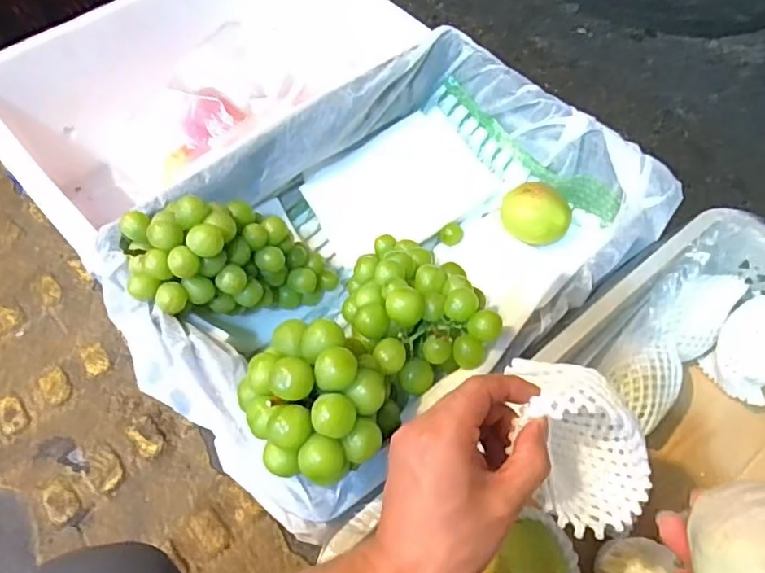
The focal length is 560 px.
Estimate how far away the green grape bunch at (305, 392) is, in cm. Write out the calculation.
Opposite edges: (322, 318), (322, 485)
Real span ~ 12.3 cm
Apparent span = 485 - 318 = 167 px
Distance from the camera = focal length * real span / apparent span = 560 * 12.3 / 167 = 41.2 cm
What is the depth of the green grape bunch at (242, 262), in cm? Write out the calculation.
Opposite edges: (127, 284), (338, 278)
Real span ~ 20.8 cm
Apparent span = sqrt((338 - 127)**2 + (284 - 278)**2) = 211 px
Distance from the camera = focal length * real span / apparent span = 560 * 20.8 / 211 = 55.2 cm
